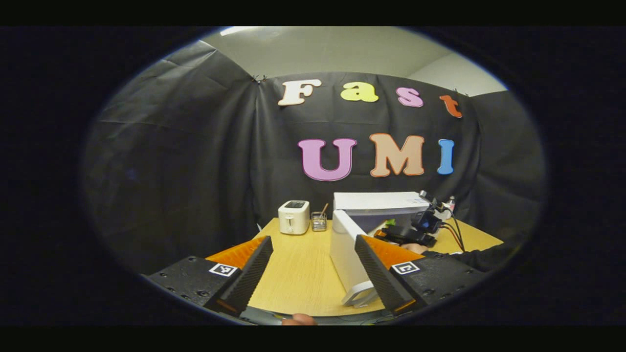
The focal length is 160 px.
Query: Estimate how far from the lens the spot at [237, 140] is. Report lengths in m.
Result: Roughly 0.740 metres
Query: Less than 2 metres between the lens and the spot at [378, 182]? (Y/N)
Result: Y
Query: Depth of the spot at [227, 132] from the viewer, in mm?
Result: Roughly 663 millimetres
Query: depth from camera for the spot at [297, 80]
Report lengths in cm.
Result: Roughly 73.2 centimetres
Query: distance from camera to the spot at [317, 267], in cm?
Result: Roughly 46.7 centimetres
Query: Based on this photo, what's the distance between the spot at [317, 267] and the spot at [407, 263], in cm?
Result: Roughly 49.0 centimetres
